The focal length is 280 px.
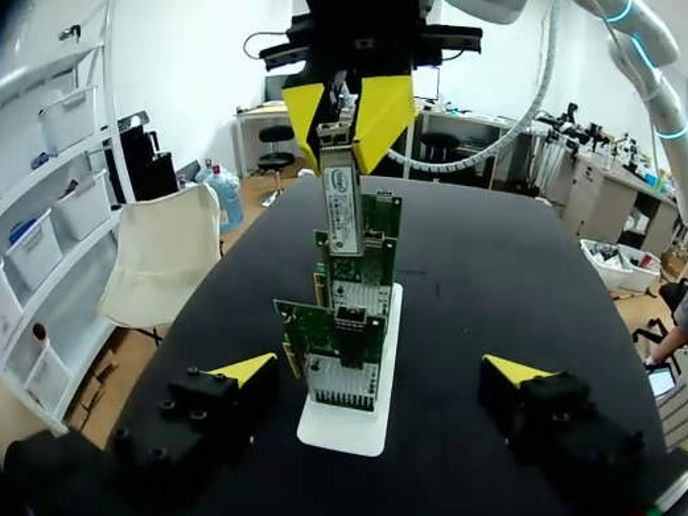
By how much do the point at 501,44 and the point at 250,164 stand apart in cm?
299.1

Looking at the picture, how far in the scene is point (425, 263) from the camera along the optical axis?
0.419m

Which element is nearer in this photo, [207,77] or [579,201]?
[579,201]

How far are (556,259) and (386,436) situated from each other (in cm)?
44.0

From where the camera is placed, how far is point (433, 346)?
0.296m

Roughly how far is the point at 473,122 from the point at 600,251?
1523 mm

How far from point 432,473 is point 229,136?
9.714 feet

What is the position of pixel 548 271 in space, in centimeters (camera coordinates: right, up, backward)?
(35.2, -2.3, -38.6)

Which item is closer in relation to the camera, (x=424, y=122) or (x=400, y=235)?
(x=400, y=235)

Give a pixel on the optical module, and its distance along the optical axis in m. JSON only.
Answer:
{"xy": [341, 206], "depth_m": 0.113}

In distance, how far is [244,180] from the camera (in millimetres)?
2825

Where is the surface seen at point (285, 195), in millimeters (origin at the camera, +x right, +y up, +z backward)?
(-137, 143, -629)

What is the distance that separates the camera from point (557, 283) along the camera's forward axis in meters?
0.360

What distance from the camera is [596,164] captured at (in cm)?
120.2

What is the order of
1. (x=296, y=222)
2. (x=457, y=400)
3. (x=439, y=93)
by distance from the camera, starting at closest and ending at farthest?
(x=457, y=400) → (x=296, y=222) → (x=439, y=93)

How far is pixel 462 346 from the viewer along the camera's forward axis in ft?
0.955

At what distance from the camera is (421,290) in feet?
1.214

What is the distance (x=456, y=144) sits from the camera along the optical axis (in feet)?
6.564
